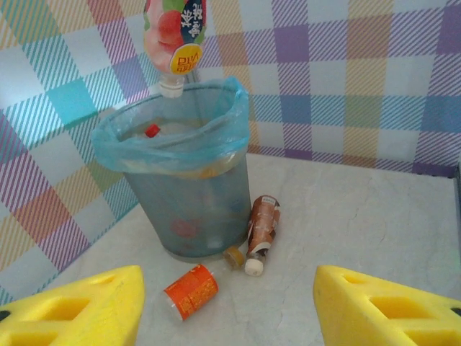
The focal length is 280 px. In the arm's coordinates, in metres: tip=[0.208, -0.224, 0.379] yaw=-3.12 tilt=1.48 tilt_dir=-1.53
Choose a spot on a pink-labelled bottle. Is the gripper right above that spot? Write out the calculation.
Pink-labelled bottle: at (175, 35)
Where the gripper would land: below the image
Error right in the image ≈ -0.042 m
Error up in the image ≈ 0.267 m
Image right, in the arm's axes = (cos(yaw), sin(yaw)) = (cos(-3.12), sin(-3.12)) = (-1.000, -0.022)
Image up, in the arm's axes = (-sin(yaw), cos(yaw)) = (0.022, -1.000)
Move = error right × image right + error up × image up = -0.042 × (-1.000, -0.022) + 0.267 × (0.022, -1.000) = (0.048, -0.266) m
Target = tip + move = (0.208, -0.224) + (0.048, -0.266) = (0.256, -0.490) m
Distance to move = √(0.048² + (-0.266)²) = 0.270 m
Lined up (within 0.02 m)? 0.270 ≥ 0.02, so no
